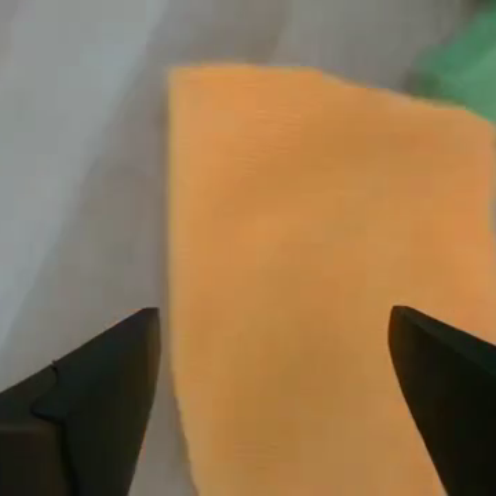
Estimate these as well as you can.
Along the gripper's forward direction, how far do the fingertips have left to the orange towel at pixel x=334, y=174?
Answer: 76mm
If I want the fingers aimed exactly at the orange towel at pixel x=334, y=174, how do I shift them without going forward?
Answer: right 27mm; up 25mm
